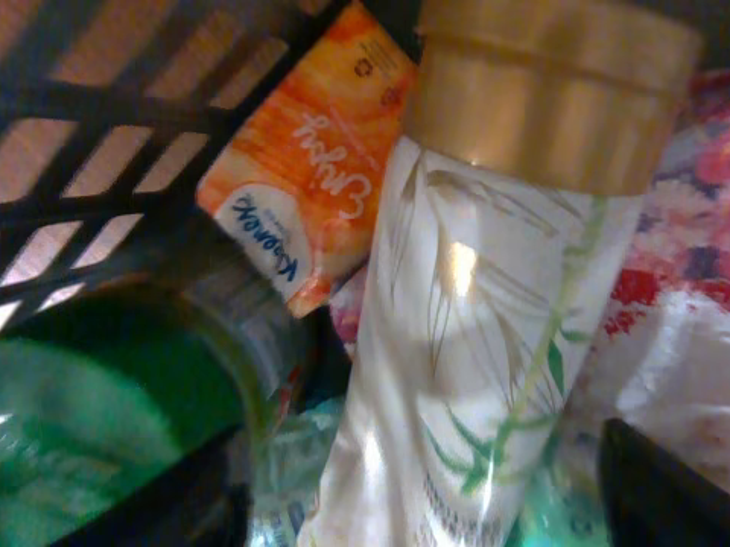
The separation between the fingertips and the orange carton near 291,184 measures 8 cm.
